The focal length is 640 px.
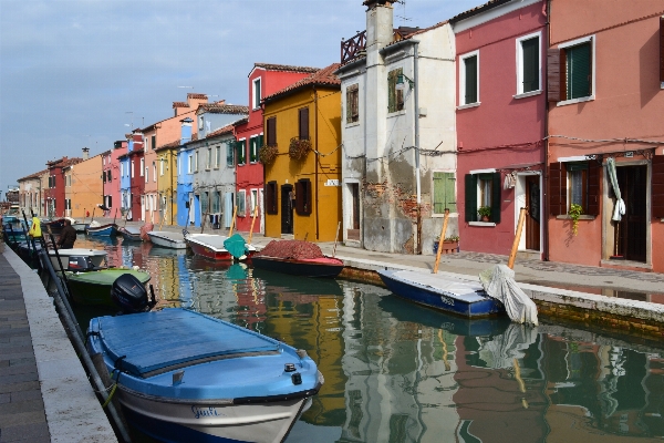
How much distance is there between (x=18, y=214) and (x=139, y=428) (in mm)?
57304

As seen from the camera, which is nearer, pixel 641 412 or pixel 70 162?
pixel 641 412

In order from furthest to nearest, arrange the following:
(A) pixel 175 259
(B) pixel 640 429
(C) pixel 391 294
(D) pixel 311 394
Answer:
1. (A) pixel 175 259
2. (C) pixel 391 294
3. (B) pixel 640 429
4. (D) pixel 311 394

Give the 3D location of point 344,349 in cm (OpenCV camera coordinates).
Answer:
(19, 196, 987)

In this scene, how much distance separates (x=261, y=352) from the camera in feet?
20.5

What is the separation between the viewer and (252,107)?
30.6 metres

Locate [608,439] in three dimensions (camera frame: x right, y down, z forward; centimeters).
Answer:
(265, 209, 620)

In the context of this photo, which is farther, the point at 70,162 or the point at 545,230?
the point at 70,162

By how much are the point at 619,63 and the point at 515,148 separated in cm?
349

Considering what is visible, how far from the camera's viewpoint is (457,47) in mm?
18578

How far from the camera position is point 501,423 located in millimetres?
6602

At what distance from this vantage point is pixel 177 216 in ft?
141

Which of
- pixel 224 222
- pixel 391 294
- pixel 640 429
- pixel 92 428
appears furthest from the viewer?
pixel 224 222

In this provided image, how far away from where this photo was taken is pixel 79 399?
16.3 feet

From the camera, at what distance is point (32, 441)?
4223mm

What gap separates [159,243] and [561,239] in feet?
65.1

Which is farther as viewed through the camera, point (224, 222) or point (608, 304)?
point (224, 222)

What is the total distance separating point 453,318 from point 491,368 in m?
3.48

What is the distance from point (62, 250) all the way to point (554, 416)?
1460 centimetres

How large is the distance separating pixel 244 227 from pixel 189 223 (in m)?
9.79

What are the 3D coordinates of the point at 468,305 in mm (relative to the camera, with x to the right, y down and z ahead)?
(2482, 1518, 11703)

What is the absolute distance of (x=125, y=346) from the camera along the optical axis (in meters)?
6.76

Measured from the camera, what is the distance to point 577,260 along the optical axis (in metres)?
15.0
